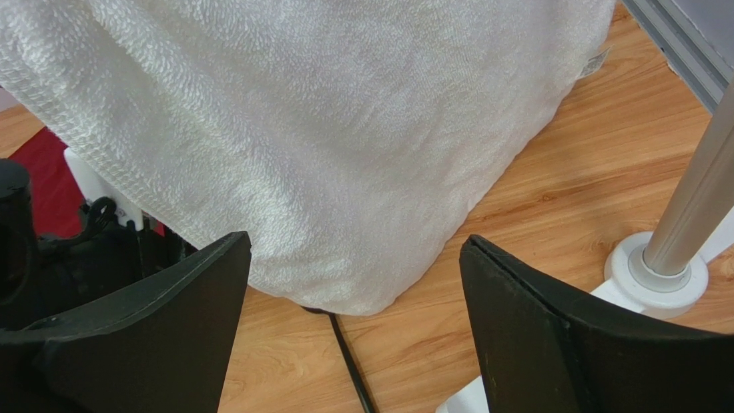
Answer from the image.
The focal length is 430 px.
<question>Could you work out the distance between the point at x=466, y=65 and the hanging white towel located at x=314, y=104? (in cm)</question>
<answer>10.1 centimetres</answer>
<question>How far does the camera sit from the hanging white towel located at x=314, y=104? (in cm)</question>
<answer>17.8 centimetres</answer>
<question>I'm checking: the point at x=466, y=65 further than 34 centimetres from the camera?</question>
<answer>nope</answer>
<question>Camera-to-spoon handle located at x=353, y=375 range? (in cm)</question>
<answer>35.4 centimetres</answer>
<question>Tell me how much more distant the point at x=388, y=297 is than the point at x=37, y=48. (in cm)</question>
<answer>24.0 centimetres</answer>
<question>In this picture, how far from the camera is the point at x=167, y=285? (in cm)</question>
<answer>9.5 centimetres</answer>
<question>I need to know: is the point at x=540, y=406 nearer the camera than the point at x=612, y=389 is?</question>
<answer>nope</answer>
<question>How far does the point at x=302, y=397 lie from the point of view of this shot? (in cm)</question>
<answer>36.3 centimetres</answer>
